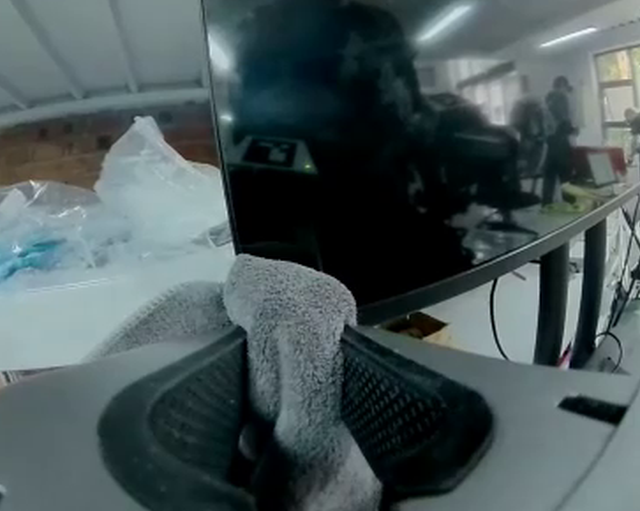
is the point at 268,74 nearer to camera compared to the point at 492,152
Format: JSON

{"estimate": true}

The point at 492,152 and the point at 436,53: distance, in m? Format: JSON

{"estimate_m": 0.067}

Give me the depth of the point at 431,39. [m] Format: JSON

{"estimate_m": 0.108}

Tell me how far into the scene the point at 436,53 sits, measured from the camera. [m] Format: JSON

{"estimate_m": 0.111}

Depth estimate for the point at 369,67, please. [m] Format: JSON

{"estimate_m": 0.104}

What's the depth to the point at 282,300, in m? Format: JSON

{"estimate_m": 0.098}

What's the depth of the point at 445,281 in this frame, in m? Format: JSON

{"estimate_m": 0.149}

